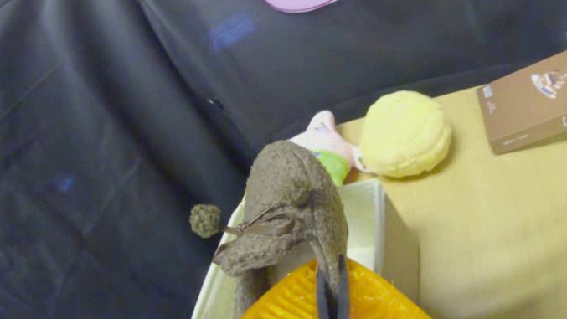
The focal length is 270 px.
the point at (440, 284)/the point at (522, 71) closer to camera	point at (440, 284)
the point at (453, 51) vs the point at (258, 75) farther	point at (258, 75)
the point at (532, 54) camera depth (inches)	18
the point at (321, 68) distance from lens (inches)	28
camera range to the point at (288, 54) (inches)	28
